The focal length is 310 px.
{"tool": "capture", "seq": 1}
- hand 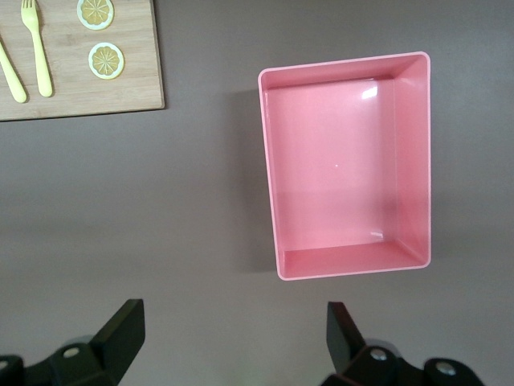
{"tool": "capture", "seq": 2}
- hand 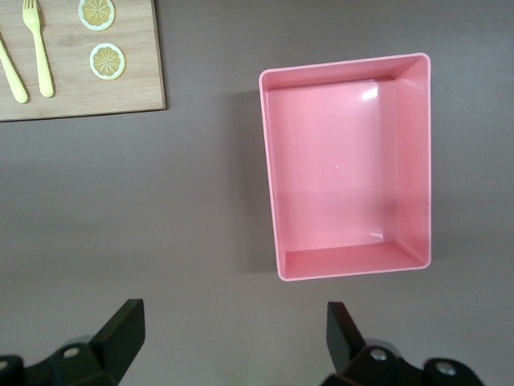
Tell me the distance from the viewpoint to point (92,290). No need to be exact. Approximately 24in
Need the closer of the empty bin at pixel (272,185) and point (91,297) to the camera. The empty bin at pixel (272,185)
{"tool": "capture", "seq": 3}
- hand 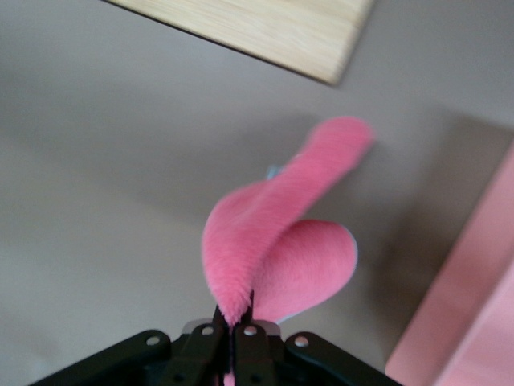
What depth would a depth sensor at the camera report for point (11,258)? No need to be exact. Approximately 17in
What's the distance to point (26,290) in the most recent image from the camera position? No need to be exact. Approximately 18in
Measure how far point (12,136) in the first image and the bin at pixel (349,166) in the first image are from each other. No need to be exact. Approximately 24in
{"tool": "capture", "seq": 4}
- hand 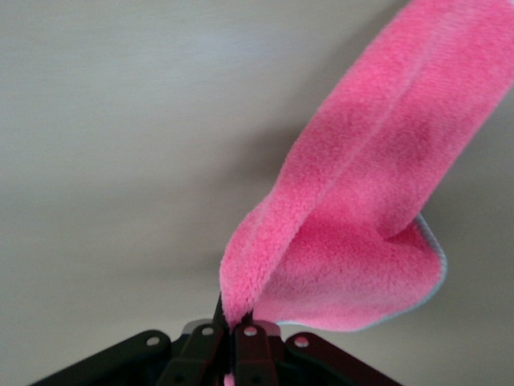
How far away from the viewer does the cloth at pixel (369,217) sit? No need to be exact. Approximately 7in
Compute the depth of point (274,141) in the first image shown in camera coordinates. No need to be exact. Approximately 21in
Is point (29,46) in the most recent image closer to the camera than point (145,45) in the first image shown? Yes
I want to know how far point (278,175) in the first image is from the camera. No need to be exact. Approximately 22in
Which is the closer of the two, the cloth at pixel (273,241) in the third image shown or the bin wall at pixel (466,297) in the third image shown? The cloth
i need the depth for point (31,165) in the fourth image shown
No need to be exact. Approximately 8in
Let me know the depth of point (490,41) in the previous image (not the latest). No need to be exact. Approximately 10in
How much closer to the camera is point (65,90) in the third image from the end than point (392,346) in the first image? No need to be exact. 3in
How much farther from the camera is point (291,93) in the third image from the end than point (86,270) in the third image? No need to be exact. 5in
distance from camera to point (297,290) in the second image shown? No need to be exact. Approximately 24in
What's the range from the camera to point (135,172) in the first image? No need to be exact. Approximately 22in
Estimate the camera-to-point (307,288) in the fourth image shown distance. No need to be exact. Approximately 7in
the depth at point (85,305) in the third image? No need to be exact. Approximately 17in
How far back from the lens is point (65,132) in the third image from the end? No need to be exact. Approximately 22in
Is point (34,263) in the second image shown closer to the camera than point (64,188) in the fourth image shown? No
